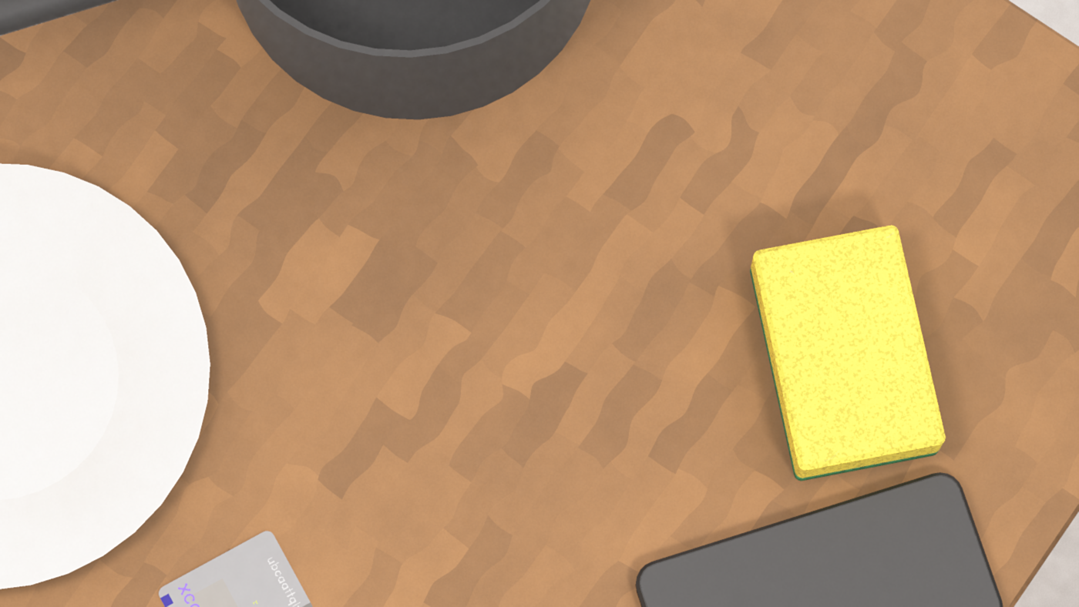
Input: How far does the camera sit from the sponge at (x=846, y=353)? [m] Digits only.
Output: 1.40
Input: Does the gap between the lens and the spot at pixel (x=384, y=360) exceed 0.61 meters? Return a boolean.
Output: true
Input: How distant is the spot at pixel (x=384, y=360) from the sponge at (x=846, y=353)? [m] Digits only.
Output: 0.20
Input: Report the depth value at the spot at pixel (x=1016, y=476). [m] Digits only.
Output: 1.41
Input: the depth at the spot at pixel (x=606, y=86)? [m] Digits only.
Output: 1.46
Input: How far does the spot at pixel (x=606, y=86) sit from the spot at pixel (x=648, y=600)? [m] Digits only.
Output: 0.23
